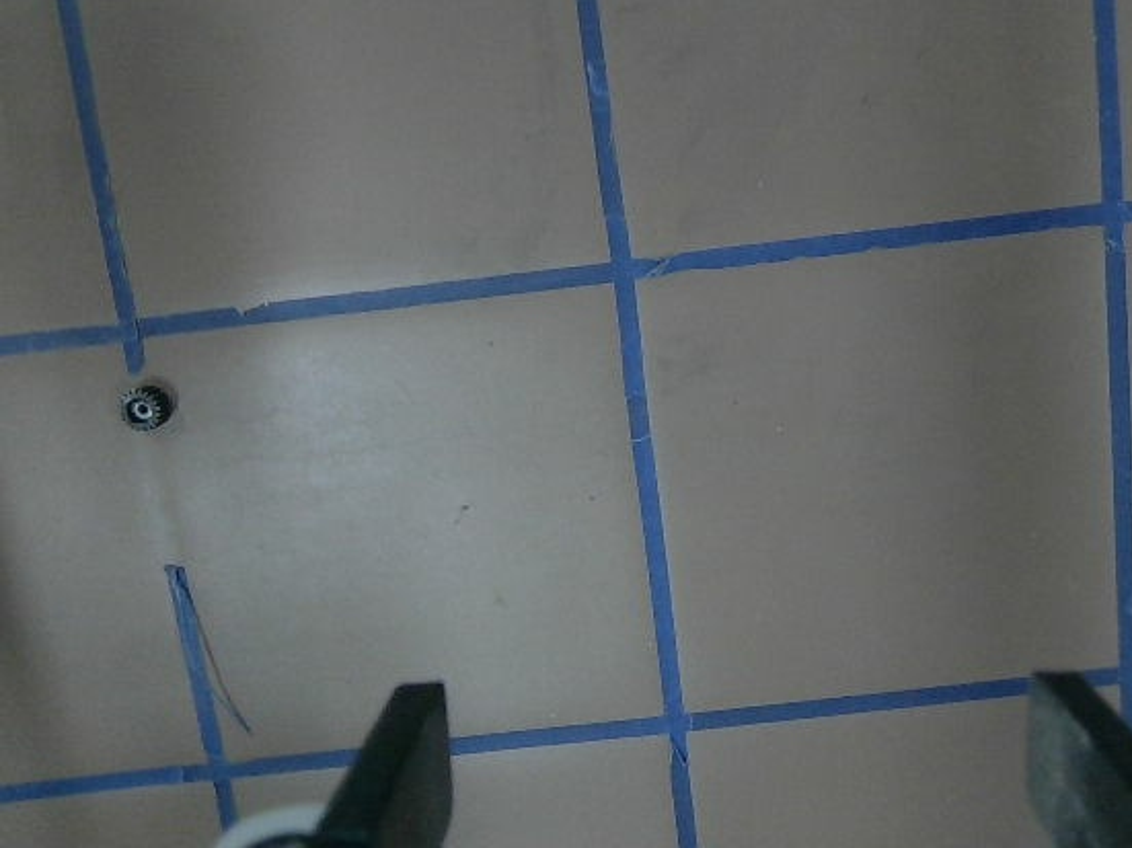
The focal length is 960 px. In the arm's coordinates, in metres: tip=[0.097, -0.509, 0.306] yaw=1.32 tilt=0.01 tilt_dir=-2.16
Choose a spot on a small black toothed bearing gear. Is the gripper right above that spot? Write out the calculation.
Small black toothed bearing gear: at (148, 405)
Going straight down, the gripper lands at: (694, 403)
Gap right in the image: about -0.270 m
Gap up in the image: about 0.006 m
Image right, in the arm's axes = (cos(yaw), sin(yaw)) = (cos(1.32), sin(1.32)) = (0.248, 0.969)
Image up, in the arm's axes = (-sin(yaw), cos(yaw)) = (-0.969, 0.248)
Move = gap right * image right + gap up * image up = -0.270 * (0.248, 0.969) + 0.006 * (-0.969, 0.248) = (-0.073, -0.260) m
Goal = tip + move = (0.097, -0.509) + (-0.073, -0.260) = (0.024, -0.769) m
Distance to move = sqrt((-0.073)^2 + (-0.260)^2) = 0.270 m
Lined up (within 0.02 m)? 0.270 >= 0.02, so no
